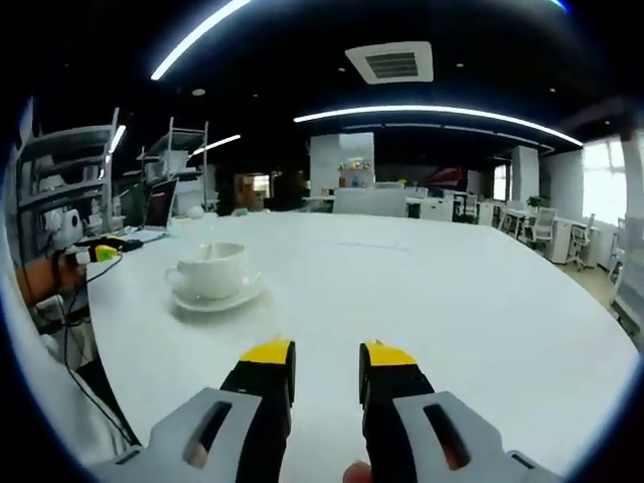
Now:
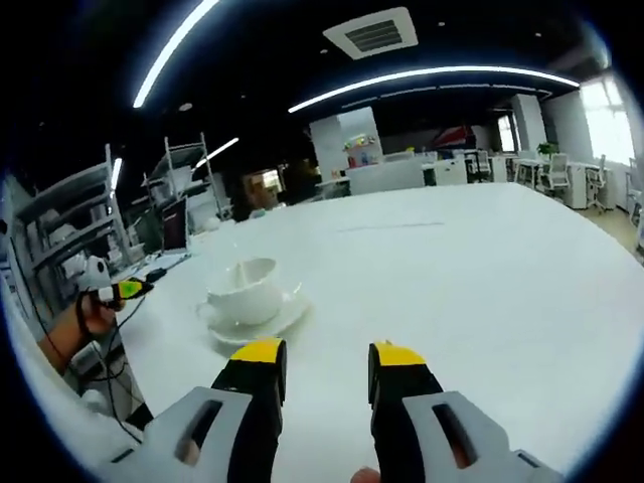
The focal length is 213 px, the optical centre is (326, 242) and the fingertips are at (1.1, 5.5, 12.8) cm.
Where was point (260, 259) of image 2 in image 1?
[232, 244]
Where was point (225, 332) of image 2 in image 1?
[187, 300]
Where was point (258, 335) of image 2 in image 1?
[215, 307]
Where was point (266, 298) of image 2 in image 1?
[228, 276]
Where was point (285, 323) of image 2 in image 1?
[240, 301]
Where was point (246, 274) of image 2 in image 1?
[216, 252]
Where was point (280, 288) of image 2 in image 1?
[243, 272]
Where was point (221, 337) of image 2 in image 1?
[182, 303]
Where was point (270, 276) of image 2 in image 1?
[236, 257]
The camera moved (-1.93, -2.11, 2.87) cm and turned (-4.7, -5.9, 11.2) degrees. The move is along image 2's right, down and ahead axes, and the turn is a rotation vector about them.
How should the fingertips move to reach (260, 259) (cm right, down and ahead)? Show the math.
Same point in image 1: (232, 244)
Lens distortion: too large to triangulate
Depth by eye: about 29.0 cm
Right of the camera: about -9.4 cm
Down from the camera: about 2.3 cm
Offset = (right, down, depth) - fingertips = (-9.4, 2.3, 29.0) - (1.1, 5.5, 12.8) = (-10.5, -3.2, 16.2) cm
Is that point where the fingertips would close? no
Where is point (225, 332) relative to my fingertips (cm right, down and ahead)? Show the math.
Same point in image 1: (187, 300)
Lens distortion: too large to triangulate
Depth by eye: about 22.2 cm
Right of the camera: about -12.3 cm
Down from the camera: about 10.9 cm
Offset = (right, down, depth) - fingertips = (-12.3, 10.9, 22.2) - (1.1, 5.5, 12.8) = (-13.4, 5.4, 9.4) cm
Is that point where the fingertips would close? no
